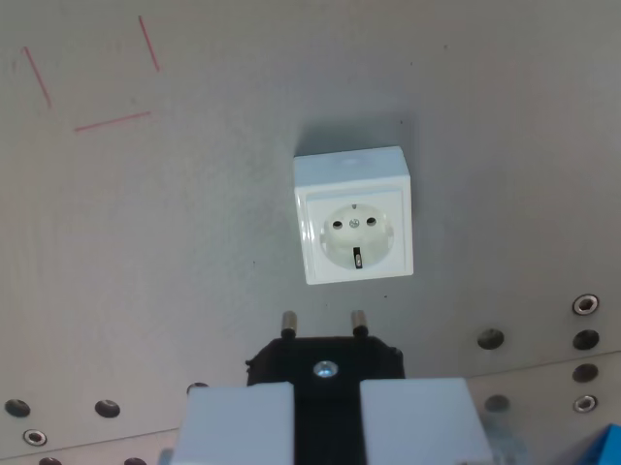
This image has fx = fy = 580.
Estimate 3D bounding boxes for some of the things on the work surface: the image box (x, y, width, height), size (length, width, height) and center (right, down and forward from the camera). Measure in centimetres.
white power socket: [294, 147, 119, 137]; [6.1, 6.0, 5.0]; [2.4, -1.2, 33.5] cm

